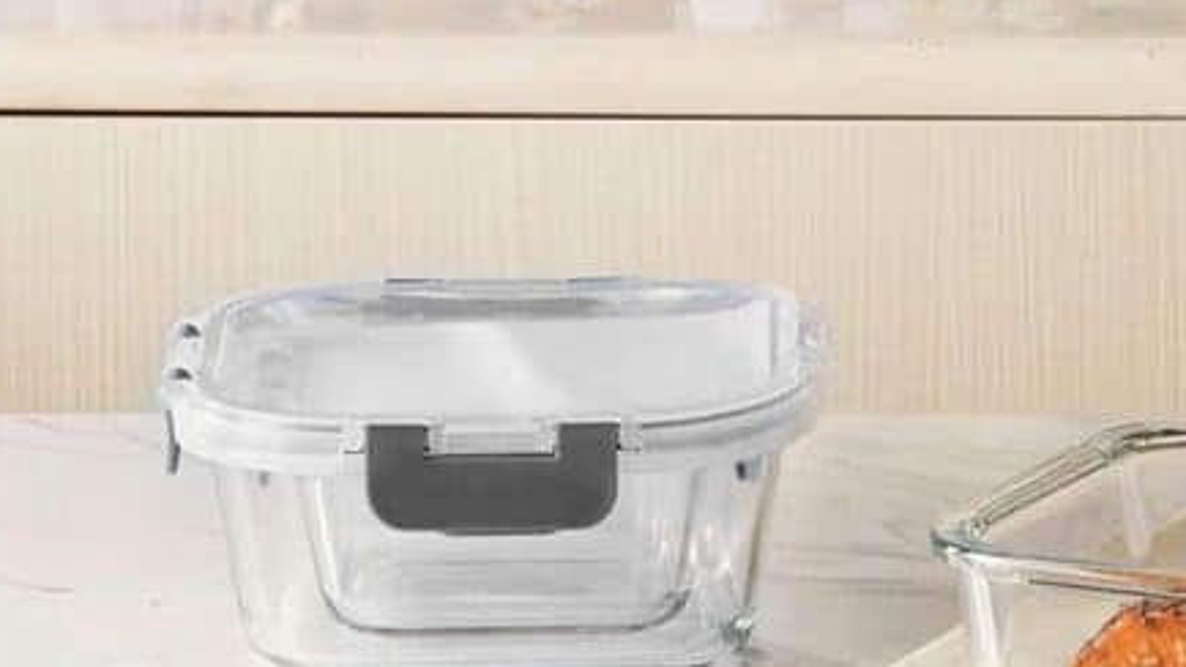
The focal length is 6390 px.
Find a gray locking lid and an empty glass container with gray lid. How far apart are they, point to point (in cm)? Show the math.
Gray locking lid: pixel (487, 373), depth ≈ 152.2 cm
Empty glass container with gray lid: pixel (493, 466), depth ≈ 146.1 cm
Difference in the image plane ≈ 2.5 cm
Depth difference = 152.2 - 146.1 = 6.1 cm
Distance = √(difference in the image plane² + depth difference²) = √(2.5² + 6.1²) = 6.6 cm
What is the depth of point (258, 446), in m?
1.460
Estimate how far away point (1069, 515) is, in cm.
146.7
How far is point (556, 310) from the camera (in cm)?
156.6
